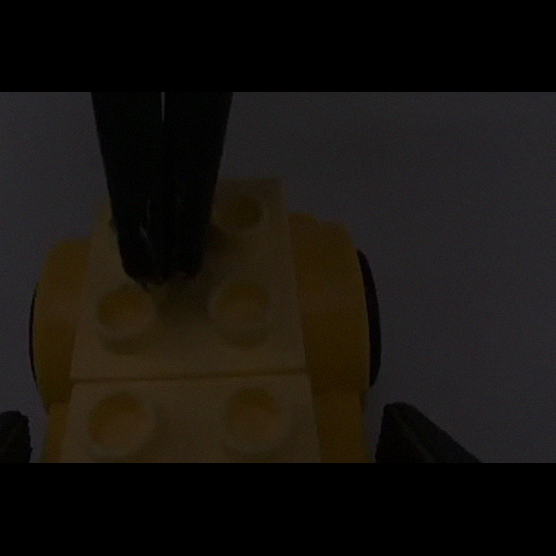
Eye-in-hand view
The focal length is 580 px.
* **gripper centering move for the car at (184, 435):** Left 0 cm / up 2 cm
